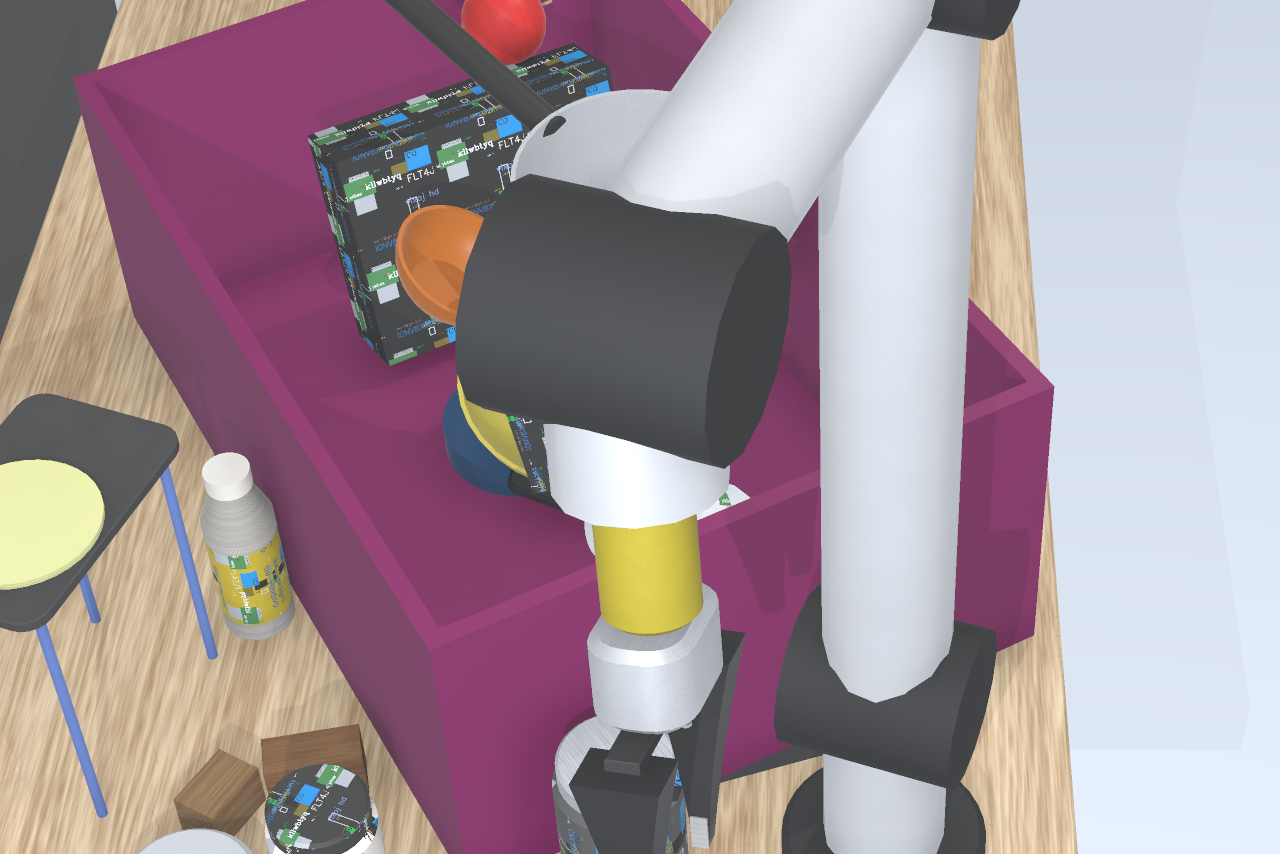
> Give the depth of the bottle @ column 245, row 550 relative to the camera. (Unit: cm) Use a full sentence.
The z-distance from the camera to the bottle @ column 245, row 550 is 161 cm.
> What is the distance between the camera and the block @ column 221, row 795 (cm)? Use a full sentence.
The block @ column 221, row 795 lies at roughly 153 cm from the camera.
> What's the depth to point column 32, row 42 (cm)? Use a full sentence.
Measured from the camera, point column 32, row 42 is 232 cm away.
> Less than 290 cm from the camera: is that where point column 530, row 832 is?
yes
